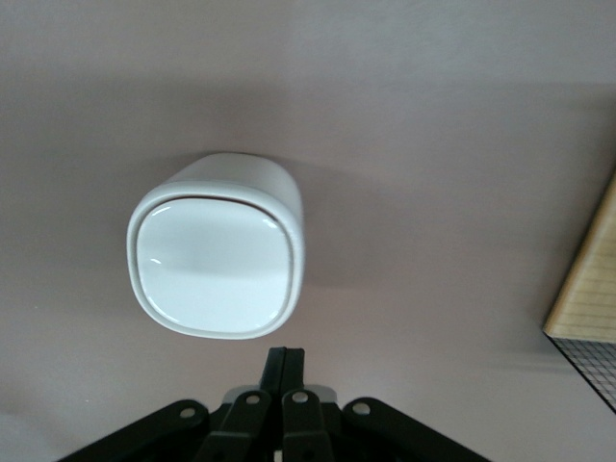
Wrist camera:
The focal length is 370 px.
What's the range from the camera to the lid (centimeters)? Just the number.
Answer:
26.6
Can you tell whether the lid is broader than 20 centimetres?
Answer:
no
